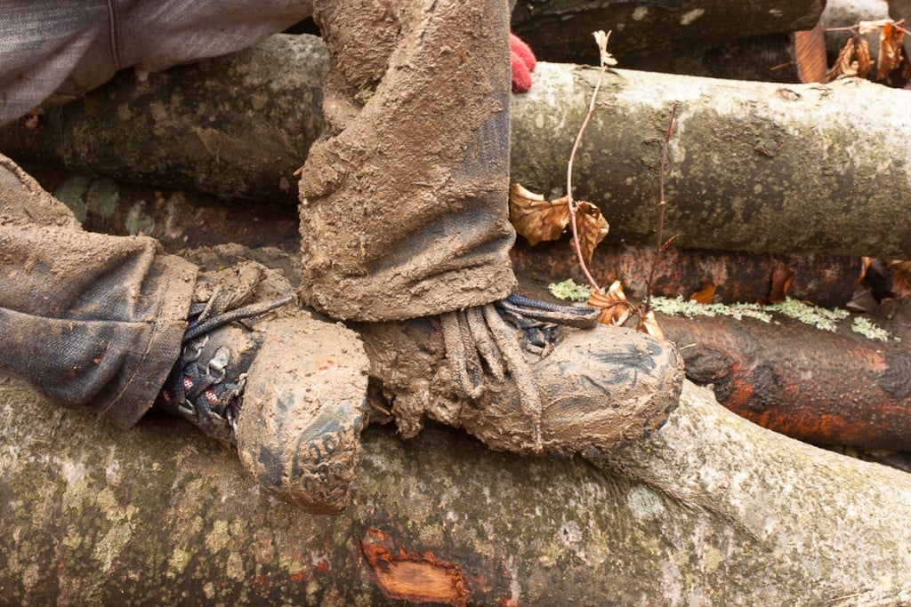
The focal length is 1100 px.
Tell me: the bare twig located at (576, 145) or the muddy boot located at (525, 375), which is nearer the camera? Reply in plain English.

Between the bare twig located at (576, 145) and the muddy boot located at (525, 375), the one that comes first in depth is the muddy boot.

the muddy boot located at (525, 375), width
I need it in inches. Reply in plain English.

The muddy boot located at (525, 375) measures 5 in across.

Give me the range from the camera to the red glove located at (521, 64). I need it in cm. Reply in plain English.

The camera is separated from the red glove located at (521, 64) by 118 cm.

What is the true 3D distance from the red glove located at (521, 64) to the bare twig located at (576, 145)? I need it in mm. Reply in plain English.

The red glove located at (521, 64) and the bare twig located at (576, 145) are 106 mm apart.

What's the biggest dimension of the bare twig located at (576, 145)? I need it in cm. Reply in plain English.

The estimate for the length of the bare twig located at (576, 145) is 28 cm.

